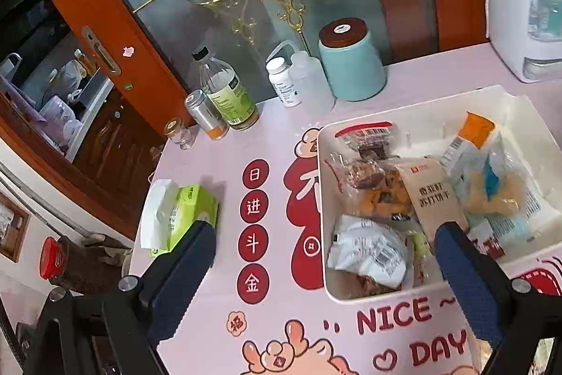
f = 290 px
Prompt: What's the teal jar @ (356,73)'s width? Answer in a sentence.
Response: The estimated width of the teal jar @ (356,73) is 0.101 meters.

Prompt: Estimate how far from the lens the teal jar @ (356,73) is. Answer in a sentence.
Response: In camera coordinates, the teal jar @ (356,73) has a depth of 0.499 meters.

